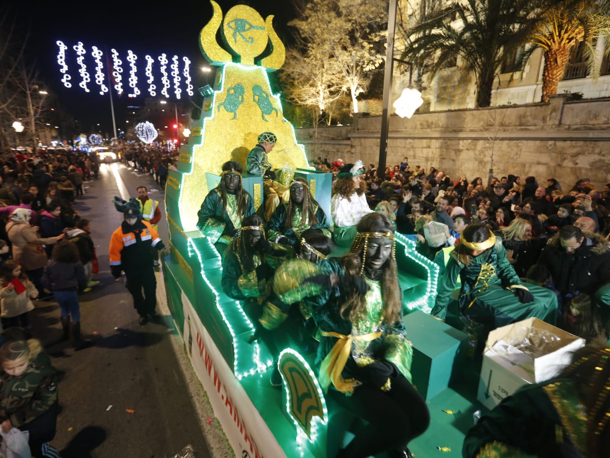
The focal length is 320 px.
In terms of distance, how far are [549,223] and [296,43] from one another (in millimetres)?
21332

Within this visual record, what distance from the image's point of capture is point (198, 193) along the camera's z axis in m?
5.24

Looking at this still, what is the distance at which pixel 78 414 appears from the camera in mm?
3794

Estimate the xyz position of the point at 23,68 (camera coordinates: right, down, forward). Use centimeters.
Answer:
(-1437, -818, 1657)

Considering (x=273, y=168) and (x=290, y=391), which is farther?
(x=273, y=168)

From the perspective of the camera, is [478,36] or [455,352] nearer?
[455,352]

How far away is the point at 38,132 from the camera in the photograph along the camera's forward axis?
68.1 ft

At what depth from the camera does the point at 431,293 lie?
14.1 feet

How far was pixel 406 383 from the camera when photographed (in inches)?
86.9

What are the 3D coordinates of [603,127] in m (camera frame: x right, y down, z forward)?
(8.92, -3.03, 9.66)

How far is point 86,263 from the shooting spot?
663 centimetres

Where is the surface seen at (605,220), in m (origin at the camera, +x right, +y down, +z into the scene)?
(5.95, -0.17, 6.41)

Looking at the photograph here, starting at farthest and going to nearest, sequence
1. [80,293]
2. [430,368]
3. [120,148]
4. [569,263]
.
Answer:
[120,148], [80,293], [569,263], [430,368]

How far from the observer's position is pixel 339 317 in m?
2.28

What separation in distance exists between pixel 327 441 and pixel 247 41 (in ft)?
19.1

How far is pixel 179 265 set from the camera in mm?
5068

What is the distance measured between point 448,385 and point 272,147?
4.49 metres

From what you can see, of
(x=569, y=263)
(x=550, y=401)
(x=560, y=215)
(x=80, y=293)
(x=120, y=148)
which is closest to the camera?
(x=550, y=401)

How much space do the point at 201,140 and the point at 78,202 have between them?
45.1 ft

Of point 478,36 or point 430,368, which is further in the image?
point 478,36

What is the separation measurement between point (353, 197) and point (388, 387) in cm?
396

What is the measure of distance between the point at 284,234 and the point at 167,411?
255 centimetres

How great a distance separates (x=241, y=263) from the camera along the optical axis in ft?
10.9
